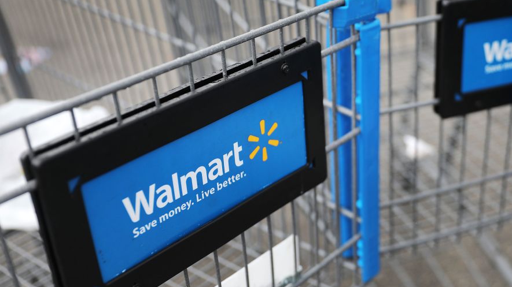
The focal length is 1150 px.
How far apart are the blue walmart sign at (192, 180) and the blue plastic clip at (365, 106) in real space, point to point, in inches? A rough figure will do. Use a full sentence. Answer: The direct distance between the blue walmart sign at (192, 180) and the blue plastic clip at (365, 106) works out to 10 inches.
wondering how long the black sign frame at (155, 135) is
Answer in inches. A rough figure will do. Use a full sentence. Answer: The estimate for the length of the black sign frame at (155, 135) is 11 inches.
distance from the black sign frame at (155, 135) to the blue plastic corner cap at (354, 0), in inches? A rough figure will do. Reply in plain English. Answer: Straight-line distance, the black sign frame at (155, 135) to the blue plastic corner cap at (354, 0): 11 inches.
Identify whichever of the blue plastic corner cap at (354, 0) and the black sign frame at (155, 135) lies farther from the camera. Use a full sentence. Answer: Between the blue plastic corner cap at (354, 0) and the black sign frame at (155, 135), the greater distance from the camera belongs to the blue plastic corner cap.
